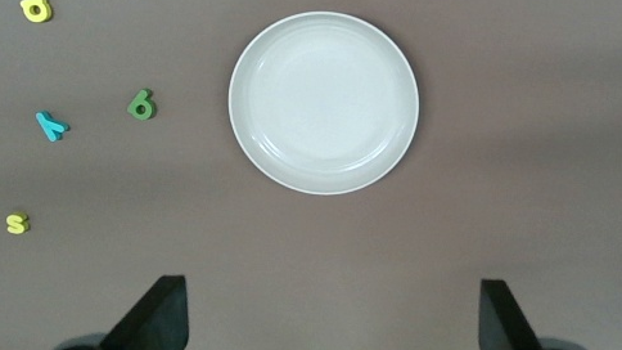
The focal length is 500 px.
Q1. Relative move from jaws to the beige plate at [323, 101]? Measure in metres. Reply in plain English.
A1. Roughly 0.037 metres to the left, 0.025 metres up and 0.379 metres forward.

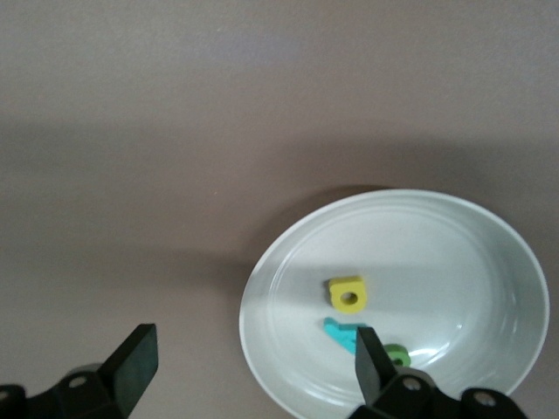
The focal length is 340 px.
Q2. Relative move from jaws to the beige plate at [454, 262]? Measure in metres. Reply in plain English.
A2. Roughly 0.126 metres to the right, 0.018 metres up and 0.061 metres forward.

